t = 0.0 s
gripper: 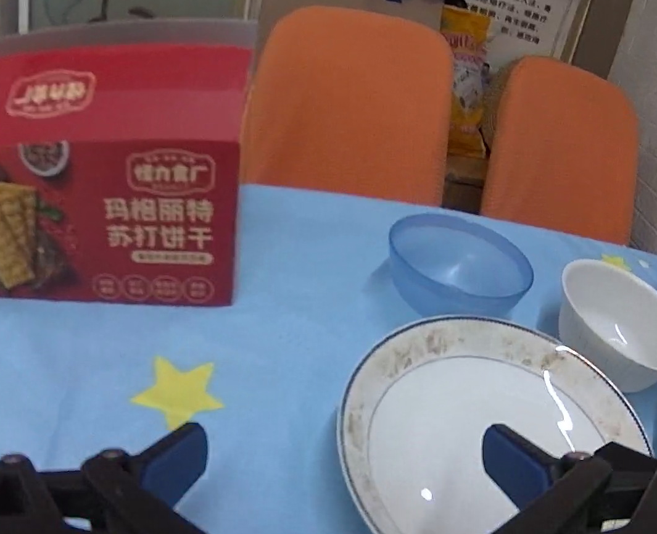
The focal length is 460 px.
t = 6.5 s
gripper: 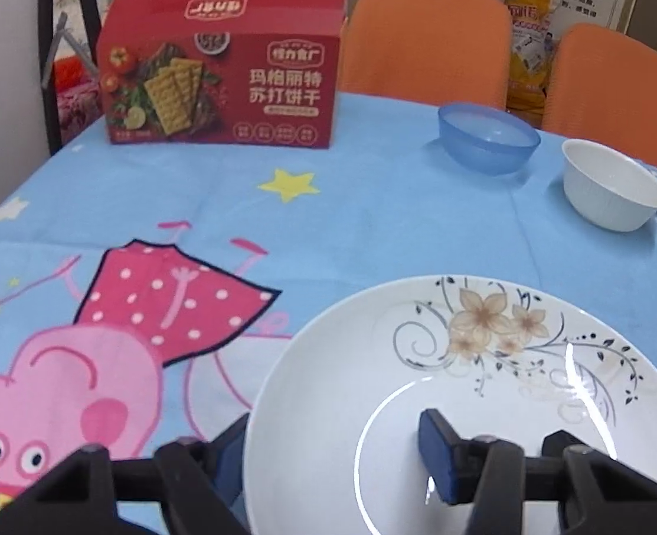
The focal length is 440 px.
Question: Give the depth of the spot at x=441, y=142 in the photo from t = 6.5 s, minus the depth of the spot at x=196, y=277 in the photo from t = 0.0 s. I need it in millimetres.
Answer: 129 millimetres

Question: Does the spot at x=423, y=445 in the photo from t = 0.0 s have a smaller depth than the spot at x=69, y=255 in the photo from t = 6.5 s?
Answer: Yes

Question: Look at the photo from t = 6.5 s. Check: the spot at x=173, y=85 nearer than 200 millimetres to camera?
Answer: No

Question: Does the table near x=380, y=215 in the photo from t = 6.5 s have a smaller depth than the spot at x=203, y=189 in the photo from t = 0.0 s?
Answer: No

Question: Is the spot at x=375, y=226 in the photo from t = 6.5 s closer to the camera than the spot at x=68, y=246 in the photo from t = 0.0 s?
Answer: No

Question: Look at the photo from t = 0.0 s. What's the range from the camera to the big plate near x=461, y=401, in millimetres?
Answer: Approximately 240 millimetres

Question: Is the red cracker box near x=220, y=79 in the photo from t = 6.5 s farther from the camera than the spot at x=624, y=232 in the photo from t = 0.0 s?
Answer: No

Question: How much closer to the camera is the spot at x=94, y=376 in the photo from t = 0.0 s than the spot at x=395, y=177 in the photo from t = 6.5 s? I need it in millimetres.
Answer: 144 millimetres

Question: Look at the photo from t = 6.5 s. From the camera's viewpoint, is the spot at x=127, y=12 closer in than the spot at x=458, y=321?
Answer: No

